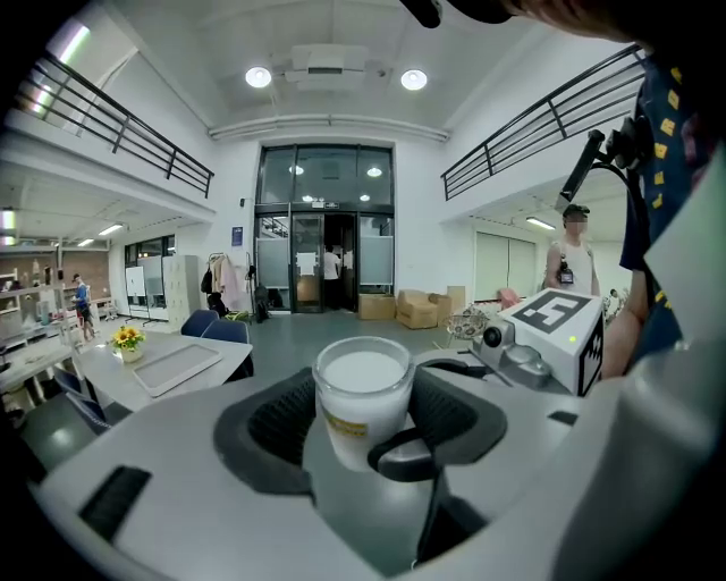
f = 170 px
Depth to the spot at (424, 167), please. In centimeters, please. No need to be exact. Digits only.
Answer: 389
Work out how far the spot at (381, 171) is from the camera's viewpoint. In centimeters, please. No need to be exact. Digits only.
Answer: 418
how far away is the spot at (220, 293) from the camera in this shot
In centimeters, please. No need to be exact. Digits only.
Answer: 311
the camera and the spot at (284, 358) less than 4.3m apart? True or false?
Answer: True
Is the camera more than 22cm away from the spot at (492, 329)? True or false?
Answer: False
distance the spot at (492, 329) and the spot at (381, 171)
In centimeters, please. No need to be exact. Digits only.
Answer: 518
